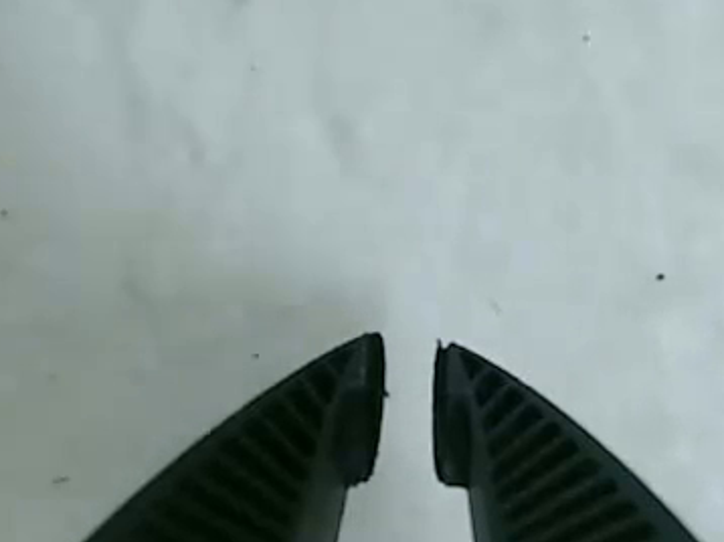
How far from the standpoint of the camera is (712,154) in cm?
14.2

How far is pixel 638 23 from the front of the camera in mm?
142

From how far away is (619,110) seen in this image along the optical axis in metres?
0.143

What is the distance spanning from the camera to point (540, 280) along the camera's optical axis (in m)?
0.144

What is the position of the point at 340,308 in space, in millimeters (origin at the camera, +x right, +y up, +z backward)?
(-3, -6, -146)

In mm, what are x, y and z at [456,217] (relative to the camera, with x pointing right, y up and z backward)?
(15, 9, -145)

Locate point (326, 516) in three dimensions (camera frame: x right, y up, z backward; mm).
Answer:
(-4, -30, -111)

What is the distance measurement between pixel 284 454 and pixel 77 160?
6.4 centimetres

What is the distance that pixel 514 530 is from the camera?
0.319 ft

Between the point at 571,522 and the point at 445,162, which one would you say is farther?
the point at 445,162

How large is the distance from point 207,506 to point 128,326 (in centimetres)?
5.4

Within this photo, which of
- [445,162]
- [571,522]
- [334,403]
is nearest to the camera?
[571,522]

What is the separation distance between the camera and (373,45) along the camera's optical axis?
0.474 feet

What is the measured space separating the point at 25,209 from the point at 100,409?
1.31 inches

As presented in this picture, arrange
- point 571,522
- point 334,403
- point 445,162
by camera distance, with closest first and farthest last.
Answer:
1. point 571,522
2. point 334,403
3. point 445,162

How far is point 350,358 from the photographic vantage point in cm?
13.1

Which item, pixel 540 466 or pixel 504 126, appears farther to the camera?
pixel 504 126

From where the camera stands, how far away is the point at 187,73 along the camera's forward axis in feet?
0.481

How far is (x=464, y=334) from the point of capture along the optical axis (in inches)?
5.71

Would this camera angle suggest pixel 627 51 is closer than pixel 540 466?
No

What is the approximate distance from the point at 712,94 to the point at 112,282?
0.100 metres

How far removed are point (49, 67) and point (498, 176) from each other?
7.2 centimetres

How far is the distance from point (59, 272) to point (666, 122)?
9.9 centimetres
